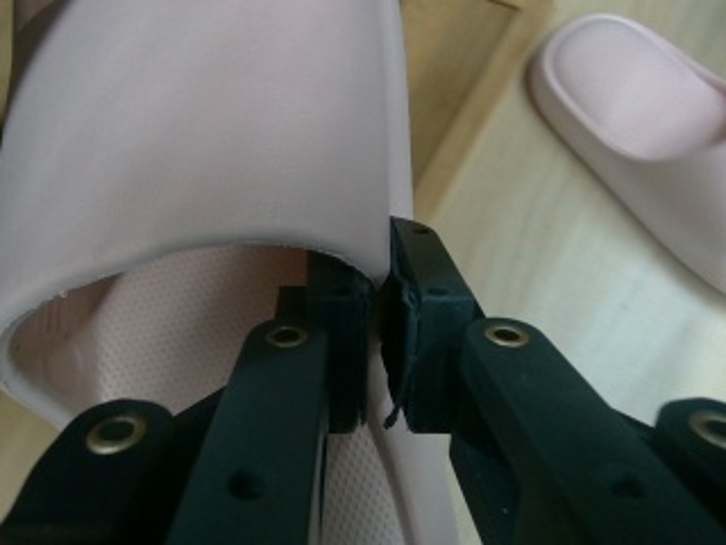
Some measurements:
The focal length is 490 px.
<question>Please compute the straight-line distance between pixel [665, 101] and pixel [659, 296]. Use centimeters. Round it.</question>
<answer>13 cm</answer>
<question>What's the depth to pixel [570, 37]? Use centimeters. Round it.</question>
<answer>35 cm</answer>
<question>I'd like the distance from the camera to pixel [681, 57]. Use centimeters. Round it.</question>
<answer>34 cm</answer>
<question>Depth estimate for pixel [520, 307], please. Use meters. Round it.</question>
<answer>0.34 m</answer>
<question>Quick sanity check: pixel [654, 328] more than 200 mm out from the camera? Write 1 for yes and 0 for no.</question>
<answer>1</answer>
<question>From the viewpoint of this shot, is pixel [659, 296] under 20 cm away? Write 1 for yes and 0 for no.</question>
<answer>0</answer>
